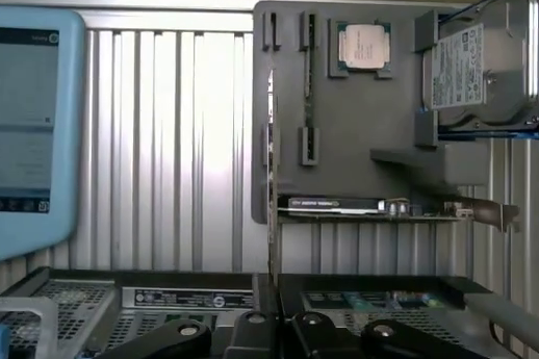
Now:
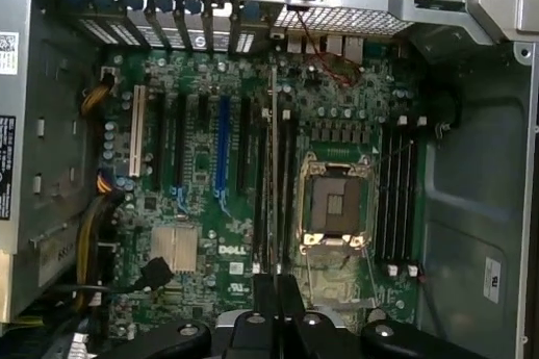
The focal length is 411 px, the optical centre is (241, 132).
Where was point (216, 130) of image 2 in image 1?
out of view
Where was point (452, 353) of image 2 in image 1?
on the gripper
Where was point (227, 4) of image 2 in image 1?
out of view
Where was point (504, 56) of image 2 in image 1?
out of view
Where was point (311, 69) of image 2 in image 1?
hidden
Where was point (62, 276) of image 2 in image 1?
out of view
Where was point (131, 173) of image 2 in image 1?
out of view
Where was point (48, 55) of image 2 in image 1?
out of view
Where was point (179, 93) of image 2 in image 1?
out of view
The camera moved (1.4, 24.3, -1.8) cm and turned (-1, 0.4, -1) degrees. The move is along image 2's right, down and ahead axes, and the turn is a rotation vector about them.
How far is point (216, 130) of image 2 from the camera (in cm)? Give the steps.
Same point in image 1: out of view, so can't triangulate
Estimated depth ~ 40.4 cm
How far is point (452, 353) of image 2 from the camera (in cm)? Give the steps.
Same point in image 1: it moves with the camera, so can't triangulate
Estimated depth ~ 9.1 cm
